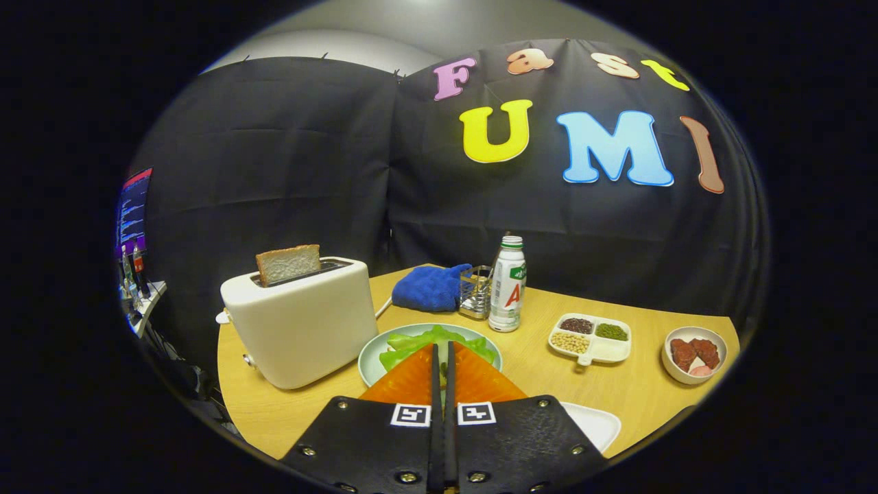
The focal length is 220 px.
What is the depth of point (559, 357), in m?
0.302
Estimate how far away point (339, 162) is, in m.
0.887
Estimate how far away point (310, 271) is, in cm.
29.9
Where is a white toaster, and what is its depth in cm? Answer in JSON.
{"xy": [303, 320], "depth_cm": 22.2}
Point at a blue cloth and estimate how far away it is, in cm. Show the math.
Location: (428, 289)
Edge pixels: (393, 290), (460, 287)
Apparent size = √((460 - 393)² + (290 - 287)²) = 67 px
True size ≈ 16.0 cm
Depth = focal length · true size / apparent size = 220 · 16.0 / 67 = 52.5 cm
